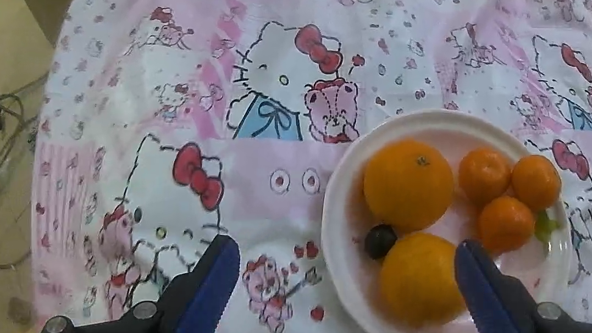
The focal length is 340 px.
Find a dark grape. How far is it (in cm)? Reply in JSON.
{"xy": [381, 238], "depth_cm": 21.6}
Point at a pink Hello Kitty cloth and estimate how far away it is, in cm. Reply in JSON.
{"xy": [289, 0], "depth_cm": 33.1}
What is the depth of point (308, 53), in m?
0.294
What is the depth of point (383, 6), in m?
0.334
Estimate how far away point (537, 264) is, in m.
0.228
